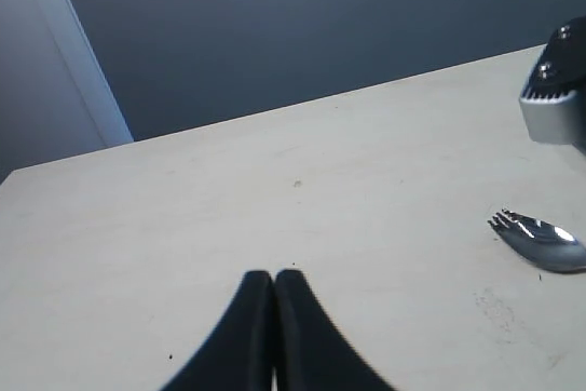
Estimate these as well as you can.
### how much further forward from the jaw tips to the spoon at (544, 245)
9.0 inches

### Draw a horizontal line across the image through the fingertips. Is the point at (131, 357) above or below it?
below

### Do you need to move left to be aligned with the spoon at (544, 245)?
no

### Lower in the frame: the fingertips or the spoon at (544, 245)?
the fingertips

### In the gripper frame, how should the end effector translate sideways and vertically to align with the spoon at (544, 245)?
right 7.5 inches, down 4.3 inches

